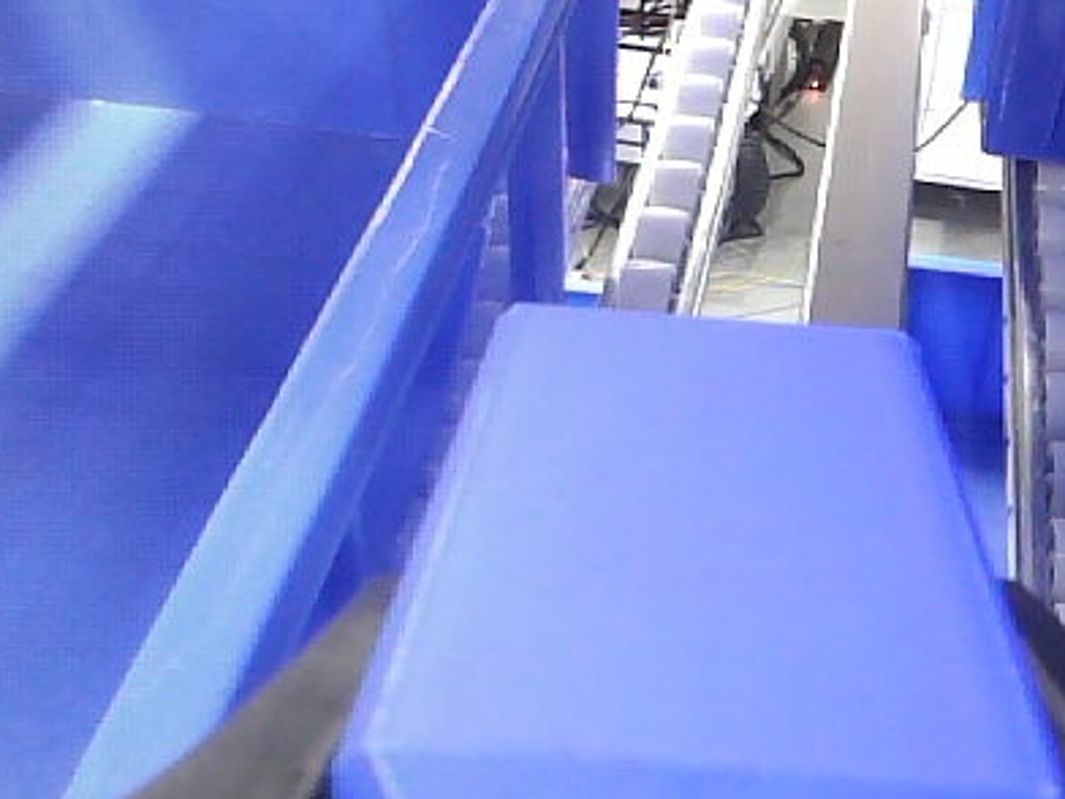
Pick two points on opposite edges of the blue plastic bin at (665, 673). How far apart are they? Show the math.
True span: about 4.2 cm
Edges: (373, 673), (1028, 673)
Span in the image = 1028 - 373 = 655 px
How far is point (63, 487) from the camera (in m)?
0.450
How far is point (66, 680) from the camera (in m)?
0.393
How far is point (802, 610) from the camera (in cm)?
9.0
